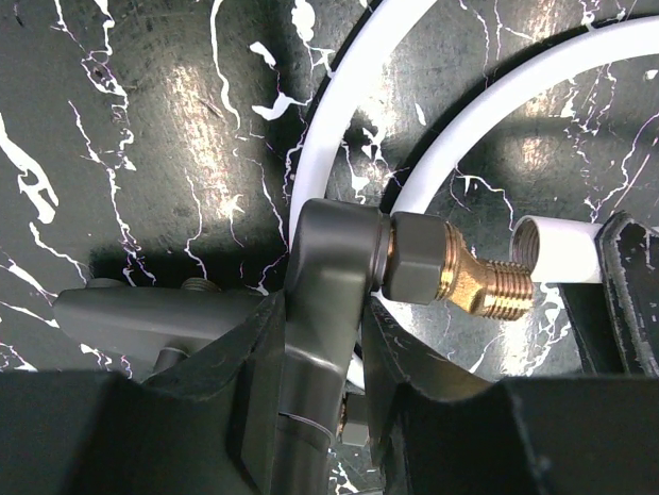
Comparing the spot at (x=337, y=147) with the spot at (x=337, y=332), the object at greater depth is the spot at (x=337, y=147).
The photo places the spot at (x=100, y=328) at a depth of 17.3 cm.
The range from the camera to the spot at (x=443, y=147) is 17.4 cm.
distance from the spot at (x=337, y=147) to the spot at (x=22, y=274) is roughly 16.1 cm
Relative to the camera, the spot at (x=489, y=137) sits at a depth of 18.6 cm.
A straight line from the spot at (x=100, y=328) to the spot at (x=489, y=137) would be 18.8 cm long.
The depth at the spot at (x=158, y=298) is 17.4 cm.
